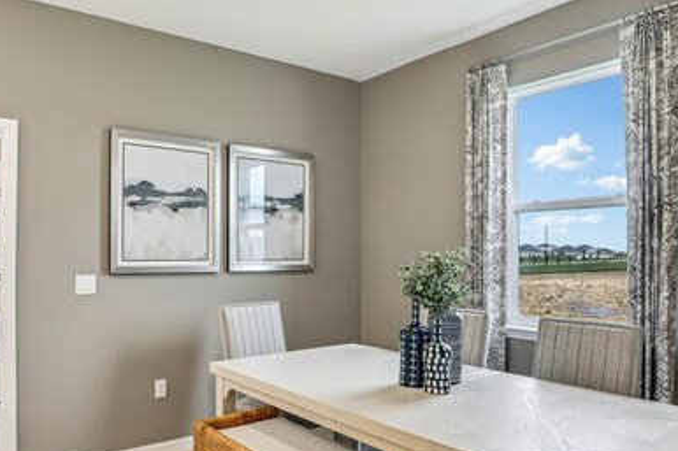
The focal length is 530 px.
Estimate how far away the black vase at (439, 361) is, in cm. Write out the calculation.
Edge pixels: (439, 318), (437, 395)
True size: about 30.3 cm
Apparent size = sqrt((439 - 437)^2 + (395 - 318)^2) = 77 px
Distance from the camera = focal length * true size / apparent size = 530 * 30.3 / 77 = 208.6 cm
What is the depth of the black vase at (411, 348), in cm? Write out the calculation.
Edge pixels: (415, 298), (411, 388)
True size: about 36.2 cm
Apparent size = sqrt((415 - 411)^2 + (388 - 298)^2) = 90 px
Distance from the camera = focal length * true size / apparent size = 530 * 36.2 / 90 = 213.2 cm
